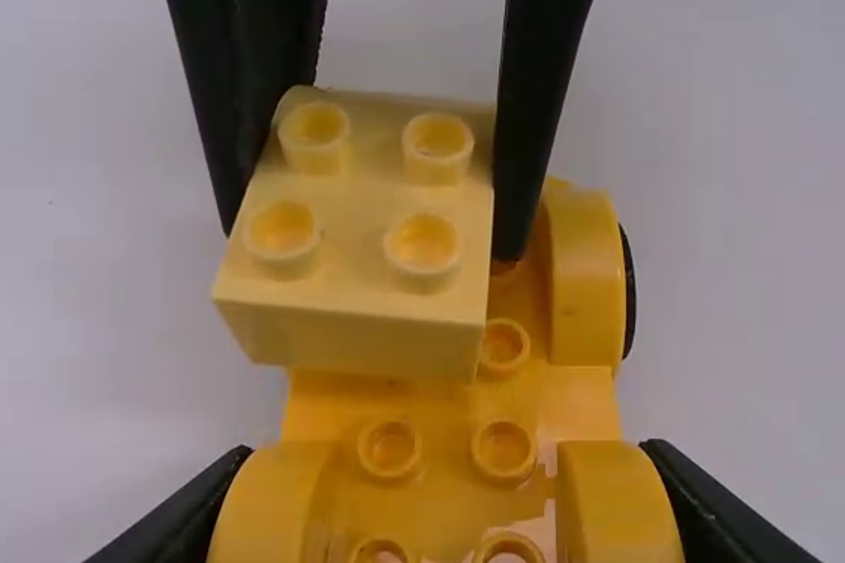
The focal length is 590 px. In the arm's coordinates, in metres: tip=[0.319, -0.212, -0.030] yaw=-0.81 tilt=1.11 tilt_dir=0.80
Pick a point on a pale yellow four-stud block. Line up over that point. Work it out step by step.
Pale yellow four-stud block: at (369, 222)
Spot straight below the gripper: (453, 476)
Gap right in the picture ≈ -0.007 m
Gap up in the picture ≈ 0.019 m
Picture right, in the arm's axes = (cos(yaw), sin(yaw)) = (cos(-0.81), sin(-0.81)) = (0.689, -0.724)
Picture up, in the arm's axes = (-sin(yaw), cos(yaw)) = (0.724, 0.689)
Move = gap right * picture right + gap up * picture up = -0.007 * (0.689, -0.724) + 0.019 * (0.724, 0.689) = (0.009, 0.018) m
Target = tip + move = (0.319, -0.212) + (0.009, 0.018) = (0.328, -0.194) m
Length of the move = sqrt(0.009^2 + 0.018^2) = 0.02012 m
Lined up to begin with (within 0.02 m)? 0.02012 >= 0.02, so no
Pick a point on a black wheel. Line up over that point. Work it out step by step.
Black wheel: at (630, 292)
Spot straight below the gripper: (453, 476)
Gap right in the picture ≈ 0.031 m
Gap up in the picture ≈ 0.024 m
Picture right, in the arm's axes = (cos(yaw), sin(yaw)) = (cos(-0.81), sin(-0.81)) = (0.689, -0.724)
Picture up, in the arm's axes = (-sin(yaw), cos(yaw)) = (0.724, 0.689)
Move = gap right * picture right + gap up * picture up = 0.031 * (0.689, -0.724) + 0.024 * (0.724, 0.689) = (0.039, -0.006) m
Target = tip + move = (0.319, -0.212) + (0.039, -0.006) = (0.358, -0.218) m
Length of the move = sqrt(0.039^2 + (-0.006)^2) = 0.039 m
Lined up to begin with (within 0.02 m)? 0.039 >= 0.02, so no
